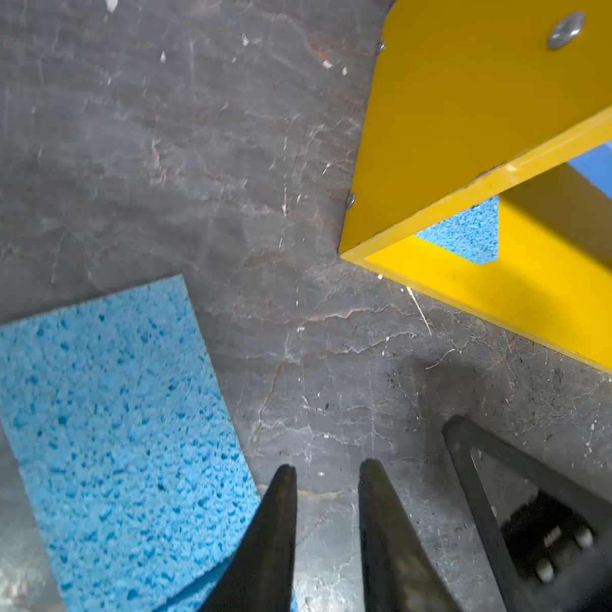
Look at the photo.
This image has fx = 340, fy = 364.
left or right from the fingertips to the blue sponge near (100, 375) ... left
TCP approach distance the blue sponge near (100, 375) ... 5 cm
